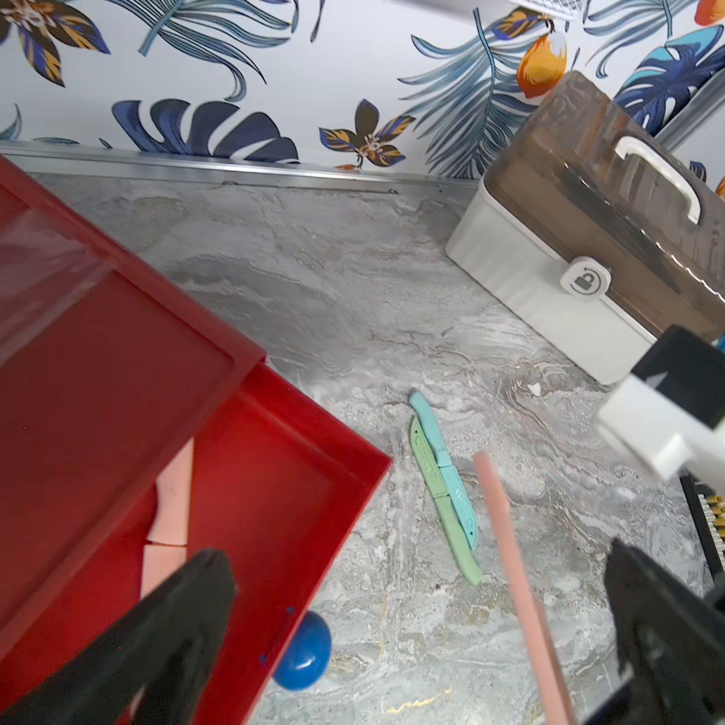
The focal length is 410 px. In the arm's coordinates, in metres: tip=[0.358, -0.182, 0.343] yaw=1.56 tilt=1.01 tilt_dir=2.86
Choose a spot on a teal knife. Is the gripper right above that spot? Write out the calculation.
Teal knife: at (444, 465)
Spot straight below the gripper: (314, 572)
Gap right in the image: about 0.165 m
Gap up in the image: about 0.099 m
Image right, in the arm's axes = (cos(yaw), sin(yaw)) = (cos(1.56), sin(1.56)) = (0.011, 1.000)
Image up, in the arm's axes = (-sin(yaw), cos(yaw)) = (-1.000, 0.011)
Move = gap right * image right + gap up * image up = 0.165 * (0.011, 1.000) + 0.099 * (-1.000, 0.011) = (-0.097, 0.166) m
New position = tip + move = (0.358, -0.182) + (-0.097, 0.166) = (0.261, -0.016) m
Length of the move = sqrt((-0.097)^2 + 0.166^2) = 0.192 m
Lined up (within 0.02 m)? 0.192 >= 0.02, so no
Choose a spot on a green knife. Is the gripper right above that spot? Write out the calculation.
Green knife: at (441, 508)
Spot straight below the gripper: (314, 572)
Gap right in the image: about 0.159 m
Gap up in the image: about 0.056 m
Image right, in the arm's axes = (cos(yaw), sin(yaw)) = (cos(1.56), sin(1.56)) = (0.011, 1.000)
Image up, in the arm's axes = (-sin(yaw), cos(yaw)) = (-1.000, 0.011)
Move = gap right * image right + gap up * image up = 0.159 * (0.011, 1.000) + 0.056 * (-1.000, 0.011) = (-0.054, 0.160) m
New position = tip + move = (0.358, -0.182) + (-0.054, 0.160) = (0.304, -0.022) m
Length of the move = sqrt((-0.054)^2 + 0.160^2) = 0.169 m
Lined up (within 0.02 m)? 0.169 >= 0.02, so no
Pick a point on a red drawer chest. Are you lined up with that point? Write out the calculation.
Red drawer chest: at (8, 283)
Spot straight below the gripper: (314, 572)
Gap right in the image: about -0.154 m
Gap up in the image: about 0.107 m
Image right, in the arm's axes = (cos(yaw), sin(yaw)) = (cos(1.56), sin(1.56)) = (0.011, 1.000)
Image up, in the arm's axes = (-sin(yaw), cos(yaw)) = (-1.000, 0.011)
Move = gap right * image right + gap up * image up = -0.154 * (0.011, 1.000) + 0.107 * (-1.000, 0.011) = (-0.109, -0.153) m
New position = tip + move = (0.358, -0.182) + (-0.109, -0.153) = (0.249, -0.335) m
Length of the move = sqrt((-0.109)^2 + (-0.153)^2) = 0.188 m
Lined up (within 0.02 m)? 0.188 >= 0.02, so no
